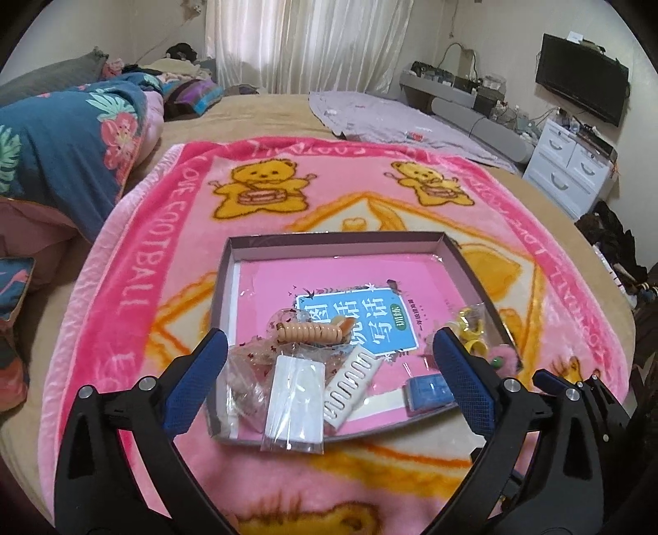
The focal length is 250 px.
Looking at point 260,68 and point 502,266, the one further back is point 260,68.
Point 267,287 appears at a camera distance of 28.9 centimeters.
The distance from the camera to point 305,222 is 38.1 centimeters.
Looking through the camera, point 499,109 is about 148.3 centimeters away.
